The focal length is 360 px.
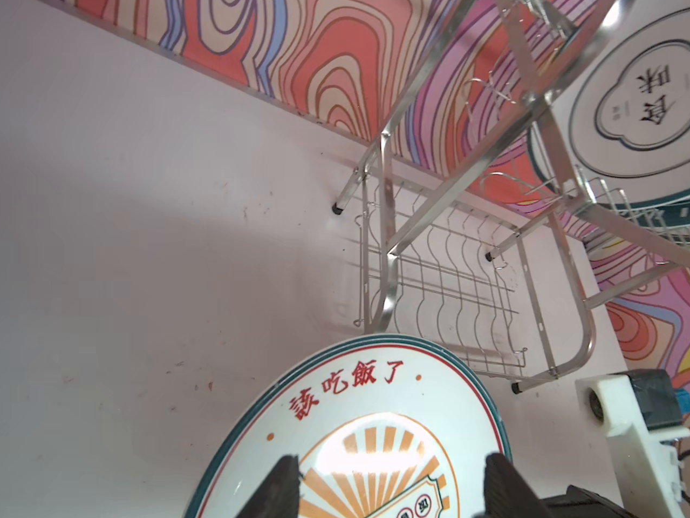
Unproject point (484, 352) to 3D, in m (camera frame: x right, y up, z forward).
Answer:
(0.220, -0.137, 0.539)

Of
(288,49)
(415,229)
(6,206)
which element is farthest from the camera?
(288,49)

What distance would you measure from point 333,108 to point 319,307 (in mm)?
350

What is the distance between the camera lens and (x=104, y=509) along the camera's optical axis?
1.003ft

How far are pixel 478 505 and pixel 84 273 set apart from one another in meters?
0.388

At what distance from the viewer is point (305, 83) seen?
61.1 cm

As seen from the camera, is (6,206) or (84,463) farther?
(6,206)

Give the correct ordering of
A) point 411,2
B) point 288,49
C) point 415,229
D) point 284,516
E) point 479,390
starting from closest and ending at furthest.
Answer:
point 284,516 → point 479,390 → point 415,229 → point 411,2 → point 288,49

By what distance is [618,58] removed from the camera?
291mm

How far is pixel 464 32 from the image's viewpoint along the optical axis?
1.762 feet

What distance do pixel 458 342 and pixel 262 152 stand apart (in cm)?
38.6

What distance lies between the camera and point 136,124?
1.567 ft

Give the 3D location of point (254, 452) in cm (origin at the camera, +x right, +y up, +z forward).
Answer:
(-3.7, -7.7, 15.9)

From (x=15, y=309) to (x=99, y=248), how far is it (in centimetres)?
7.9

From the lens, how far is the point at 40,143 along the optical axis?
42.2 cm

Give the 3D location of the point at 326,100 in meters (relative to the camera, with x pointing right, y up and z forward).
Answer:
(-0.026, 0.250, 0.632)

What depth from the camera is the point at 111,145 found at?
453mm

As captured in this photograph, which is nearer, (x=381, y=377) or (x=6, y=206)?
(x=381, y=377)

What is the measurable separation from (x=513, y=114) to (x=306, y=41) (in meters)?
0.436

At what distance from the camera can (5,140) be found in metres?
0.410

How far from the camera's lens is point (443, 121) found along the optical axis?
2.151 feet

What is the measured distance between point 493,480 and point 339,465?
0.380ft

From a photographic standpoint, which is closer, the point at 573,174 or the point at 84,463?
the point at 573,174
